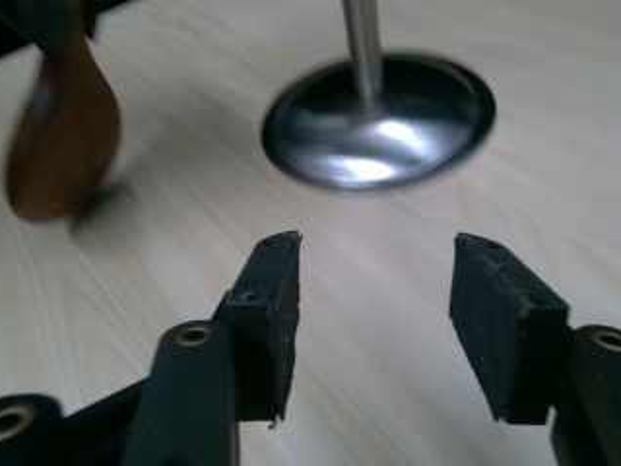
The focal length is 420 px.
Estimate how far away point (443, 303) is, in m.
0.179
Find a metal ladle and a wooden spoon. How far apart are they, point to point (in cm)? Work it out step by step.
Metal ladle: pixel (365, 131), depth ≈ 25.5 cm
Wooden spoon: pixel (65, 140), depth ≈ 18.9 cm
Difference in the image plane ≈ 14.2 cm
Depth difference = 25.5 − 18.9 = 6.6 cm
Distance = √(difference in the image plane² + depth difference²) = √(14.2² + 6.6²) = 15.7 cm
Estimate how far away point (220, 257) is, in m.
0.215
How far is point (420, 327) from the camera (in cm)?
17.4
